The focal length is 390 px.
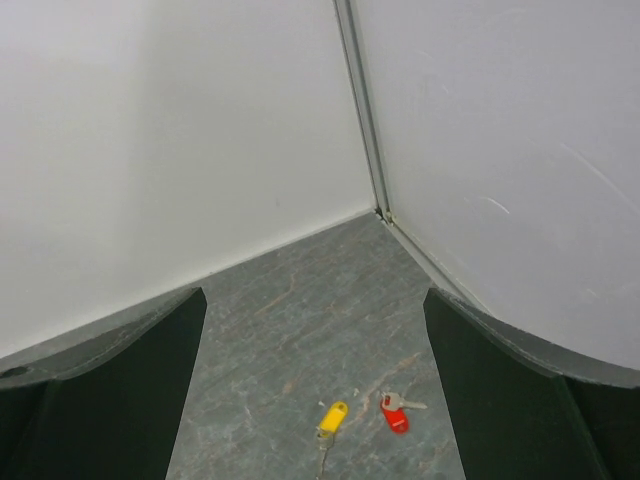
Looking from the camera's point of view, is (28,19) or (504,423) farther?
(28,19)

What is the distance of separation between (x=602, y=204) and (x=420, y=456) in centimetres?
31.0

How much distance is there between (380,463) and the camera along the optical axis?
1.401 ft

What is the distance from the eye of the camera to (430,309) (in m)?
0.143

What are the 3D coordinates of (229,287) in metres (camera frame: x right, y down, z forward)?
(-0.170, 0.089, 0.751)

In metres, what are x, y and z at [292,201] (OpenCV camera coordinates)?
(-0.053, -0.082, 0.809)

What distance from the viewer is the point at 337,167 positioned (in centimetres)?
80.1

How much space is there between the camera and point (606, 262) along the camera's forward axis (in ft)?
1.101

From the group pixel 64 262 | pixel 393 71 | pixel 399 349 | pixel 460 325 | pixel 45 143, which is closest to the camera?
pixel 460 325

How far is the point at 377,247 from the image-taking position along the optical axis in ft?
2.396

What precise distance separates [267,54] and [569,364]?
0.688 meters

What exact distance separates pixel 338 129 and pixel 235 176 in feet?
0.719

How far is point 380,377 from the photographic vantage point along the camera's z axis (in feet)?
1.682

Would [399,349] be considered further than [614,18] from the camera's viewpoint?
Yes

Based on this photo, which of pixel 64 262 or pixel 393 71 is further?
pixel 64 262

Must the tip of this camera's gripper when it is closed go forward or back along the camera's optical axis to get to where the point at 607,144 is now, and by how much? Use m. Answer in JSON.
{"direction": "forward", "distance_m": 0.145}

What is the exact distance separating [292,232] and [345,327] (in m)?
0.299

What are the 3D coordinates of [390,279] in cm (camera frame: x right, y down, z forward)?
(12.0, 6.4, 65.2)

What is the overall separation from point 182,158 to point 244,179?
0.119m

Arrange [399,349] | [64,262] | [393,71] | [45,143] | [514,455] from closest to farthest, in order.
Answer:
[514,455] < [399,349] < [393,71] < [45,143] < [64,262]

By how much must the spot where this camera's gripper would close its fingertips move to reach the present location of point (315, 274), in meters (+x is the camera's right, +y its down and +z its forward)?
(-0.003, 0.040, 0.566)

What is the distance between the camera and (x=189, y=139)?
2.270ft

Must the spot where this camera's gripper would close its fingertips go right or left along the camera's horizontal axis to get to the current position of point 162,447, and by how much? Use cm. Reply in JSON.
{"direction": "left", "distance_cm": 4.2}

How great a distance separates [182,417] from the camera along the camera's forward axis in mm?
541

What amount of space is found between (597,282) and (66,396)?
0.414 metres

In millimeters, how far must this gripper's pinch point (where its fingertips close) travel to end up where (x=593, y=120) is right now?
285

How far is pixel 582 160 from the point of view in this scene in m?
0.320
